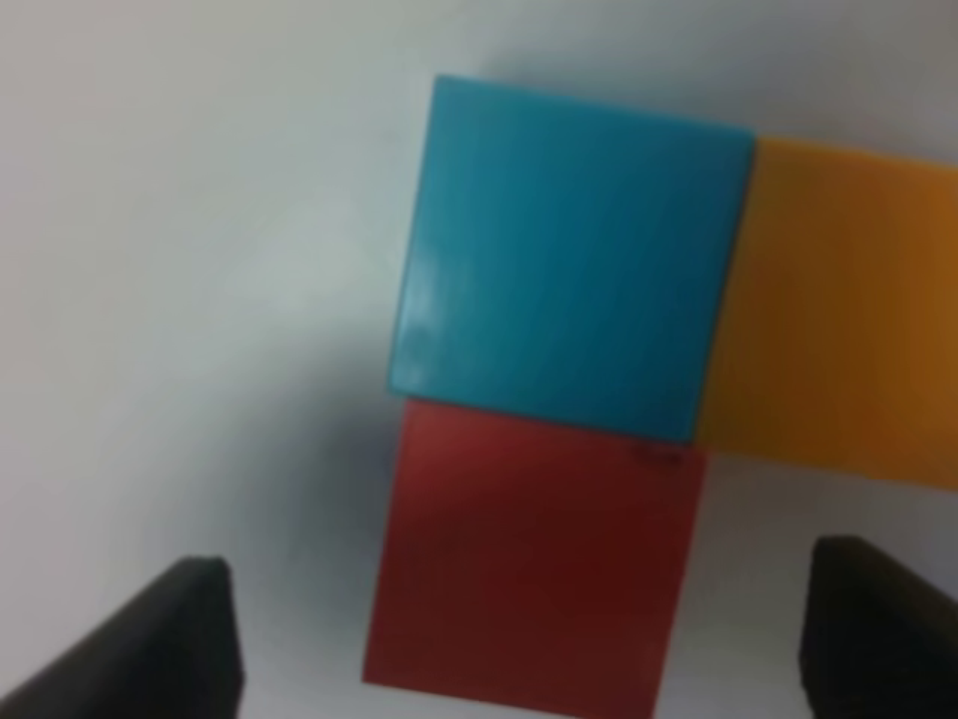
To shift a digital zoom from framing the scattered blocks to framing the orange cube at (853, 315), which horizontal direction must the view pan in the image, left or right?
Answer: Right.
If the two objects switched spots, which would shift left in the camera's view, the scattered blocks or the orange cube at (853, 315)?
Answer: The orange cube.
